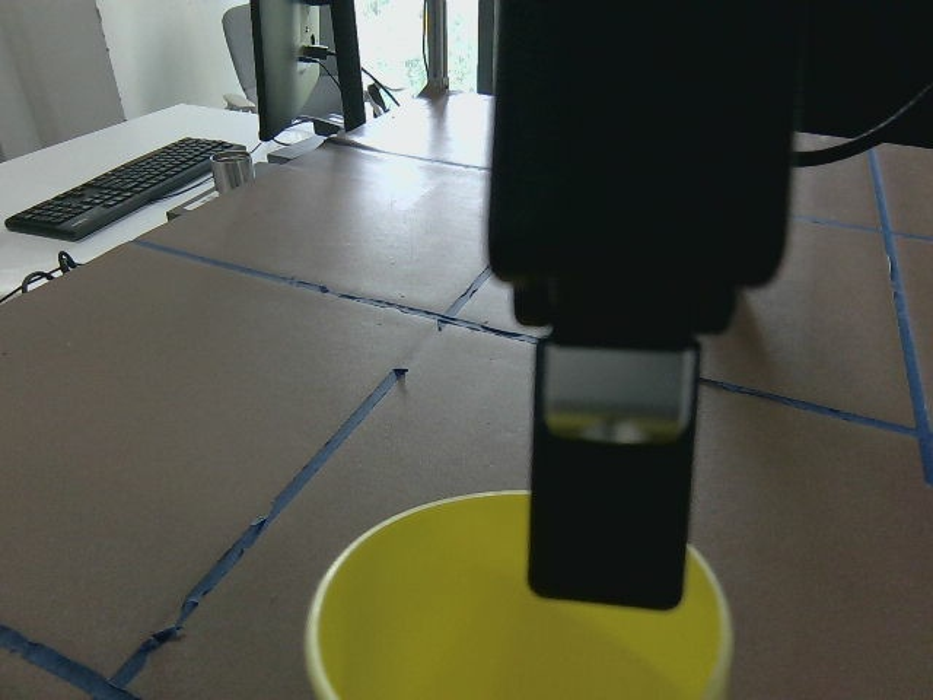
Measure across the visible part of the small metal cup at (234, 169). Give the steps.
Physical span ≈ 5.3 cm
Edges: (213, 174), (252, 165)
Span in the image = √((252 − 213)² + (174 − 165)²) = 40 px
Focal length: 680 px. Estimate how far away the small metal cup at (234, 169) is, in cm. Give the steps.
Depth = focal length × physical span / span in the image = 680 × 5.3 / 40 = 90.1 cm
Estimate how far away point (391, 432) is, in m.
0.502
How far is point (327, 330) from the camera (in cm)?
62.0
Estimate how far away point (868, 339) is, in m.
0.610
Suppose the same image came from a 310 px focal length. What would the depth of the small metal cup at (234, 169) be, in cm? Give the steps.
Depth = focal length × physical span / span in the image = 310 × 5.3 / 40 = 41.1 cm
